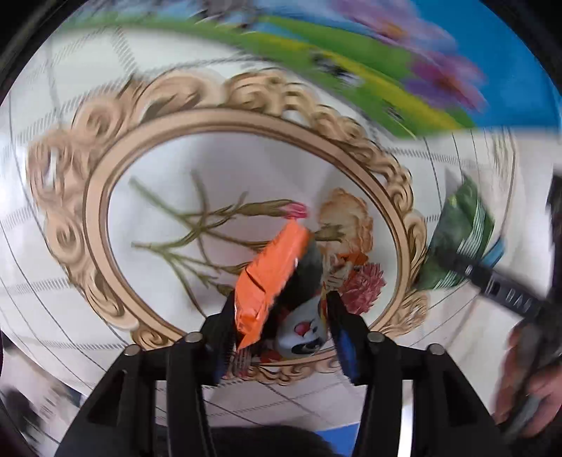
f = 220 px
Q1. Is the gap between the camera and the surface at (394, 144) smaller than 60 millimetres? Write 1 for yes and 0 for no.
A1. 0

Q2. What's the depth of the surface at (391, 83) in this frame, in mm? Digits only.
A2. 66

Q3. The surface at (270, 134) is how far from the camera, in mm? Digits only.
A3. 103

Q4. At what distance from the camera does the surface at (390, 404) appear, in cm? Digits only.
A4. 4.0

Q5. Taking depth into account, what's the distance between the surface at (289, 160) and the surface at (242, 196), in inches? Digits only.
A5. 1.2

